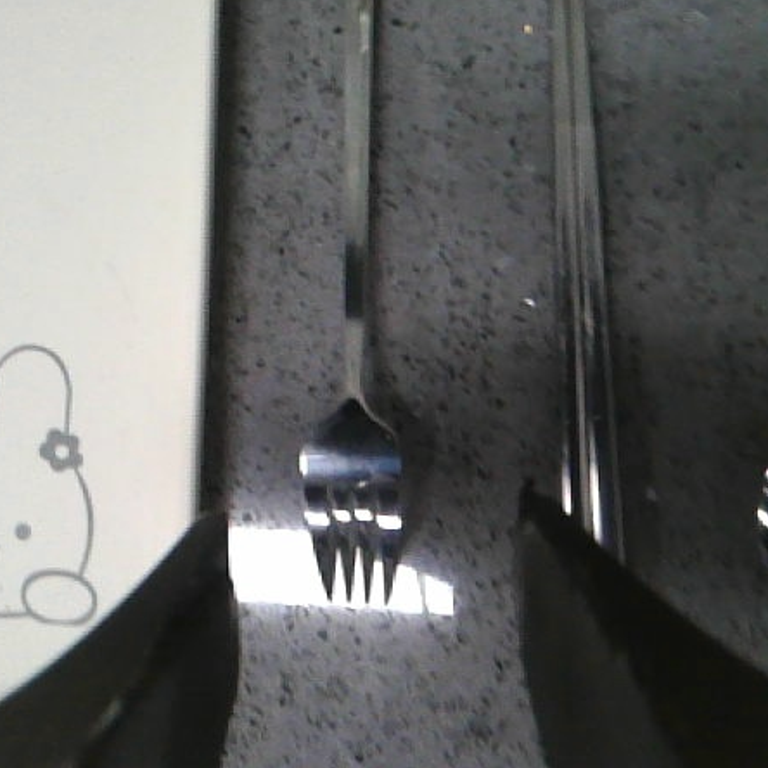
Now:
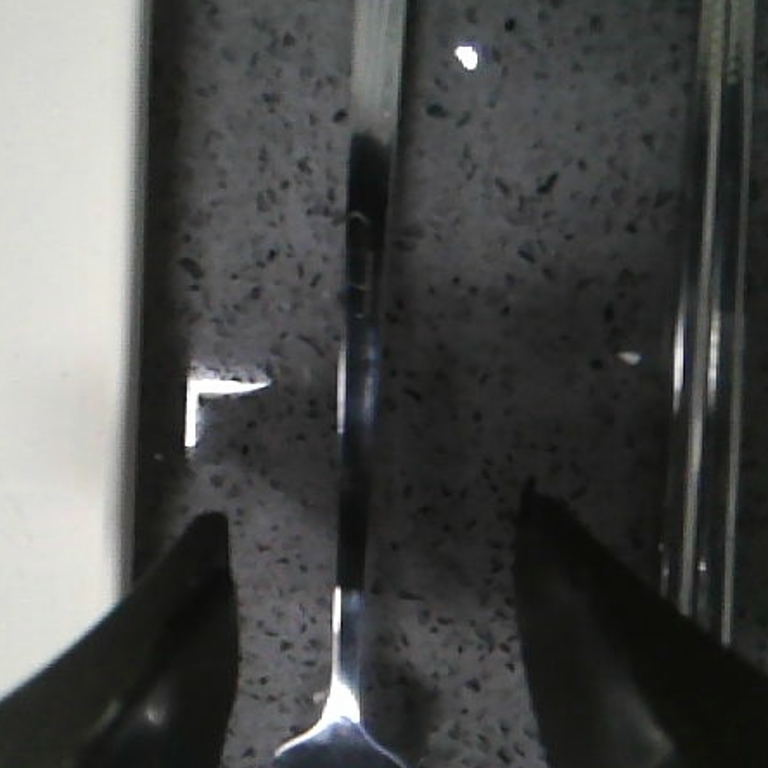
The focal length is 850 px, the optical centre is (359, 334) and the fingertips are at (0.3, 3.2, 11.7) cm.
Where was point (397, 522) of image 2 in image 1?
[385, 293]
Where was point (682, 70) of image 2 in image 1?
out of view
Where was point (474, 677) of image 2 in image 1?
[443, 401]
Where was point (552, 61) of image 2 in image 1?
out of view
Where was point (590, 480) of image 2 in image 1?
[510, 252]
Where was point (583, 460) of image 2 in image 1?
[504, 239]
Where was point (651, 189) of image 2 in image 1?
[531, 61]
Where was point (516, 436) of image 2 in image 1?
[460, 227]
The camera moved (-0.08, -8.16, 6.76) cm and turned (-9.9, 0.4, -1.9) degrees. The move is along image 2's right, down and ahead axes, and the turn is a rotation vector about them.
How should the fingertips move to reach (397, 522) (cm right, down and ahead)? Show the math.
Match in image 1: (385, 293)
Lens distortion: small
Without the rotation = (385, 293) rotated by (9.9, -0.4, 1.9) degrees = (383, 144)
Shift in y = 144 − 522 = -378 px
Pixels from centre = 144 − 334 = -190 px
Depth = (focal length × move down − pixels from centre × move ahead) / shift = (850 × (-8.16) − (-190) × 6.76) / (-378) = (-6936 − (-1284.4)) / (-378) = -5651.6 / (-378) = 15.0 cm
Right of the camera = (x − centre x) × depth / focal length = (397 − 359) × 15.0 / 850 = 0.7 cm
Down from the camera = (y − centre y) × depth / focal length = (522 − 334) × 15.0 / 850 = 3.3 cm
From the fingertips = (right, down, depth) − fingertips = (0.7, 3.3, 15.0) − (0.3, 3.2, 11.7) = (0.4, 0.1, 3.3) cm
Would the fingertips close on that exact spot? no
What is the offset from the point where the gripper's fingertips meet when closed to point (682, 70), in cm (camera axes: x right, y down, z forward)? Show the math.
Match in image 1: out of view, so can't triangulate
Depth ≈ 13.3 cm
Right of the camera = (x − centre x) × depth / focal length = (682 − 359) × 13.3 / 850 = 5.1 cm
Down from the camera = (y − centre y) × depth / focal length = (70 − 334) × 13.3 / 850 = -4.1 cm
From the fingertips = (right, down, depth) − fingertips = (5.1, -4.1, 13.3) − (0.3, 3.2, 11.7) = (4.8, -7.3, 1.6) cm
Would the fingertips close on that exact spot? no
